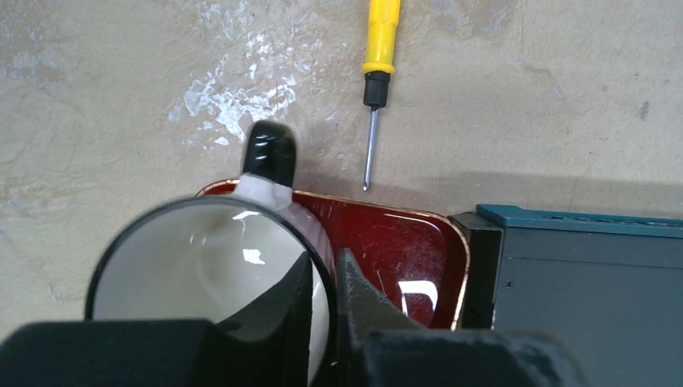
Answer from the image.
Need to know the nearer one: point (165, 240) or point (609, 59). Answer: Point (165, 240).
Please tell me the depth of point (293, 117) as seen from the camera. A rough figure will do. Answer: Approx. 0.21 m.
How far away from the viewer does point (254, 186) sit? A rough figure will do. Answer: Approx. 0.13 m.
What distance separates point (31, 291) from the camera? A rough figure will do. Answer: Approx. 0.23 m.
Depth to point (18, 110), please. A rough figure will do. Answer: Approx. 0.21 m.
Distance between point (254, 186) and point (254, 59) please
A rough figure will do. Answer: Approx. 0.11 m.
